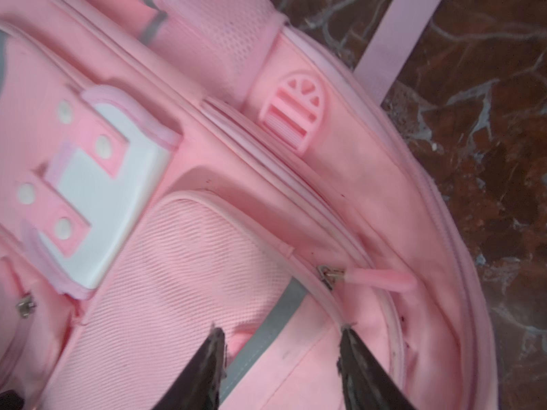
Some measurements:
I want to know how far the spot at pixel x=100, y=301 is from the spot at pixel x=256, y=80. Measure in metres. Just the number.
0.15
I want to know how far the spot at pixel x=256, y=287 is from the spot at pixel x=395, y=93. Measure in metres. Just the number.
0.14
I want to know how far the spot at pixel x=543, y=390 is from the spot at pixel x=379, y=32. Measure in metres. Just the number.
0.23
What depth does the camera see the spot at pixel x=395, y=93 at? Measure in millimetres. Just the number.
149
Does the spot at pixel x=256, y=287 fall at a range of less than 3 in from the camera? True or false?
False.
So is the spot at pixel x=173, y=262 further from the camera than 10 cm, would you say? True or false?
True.
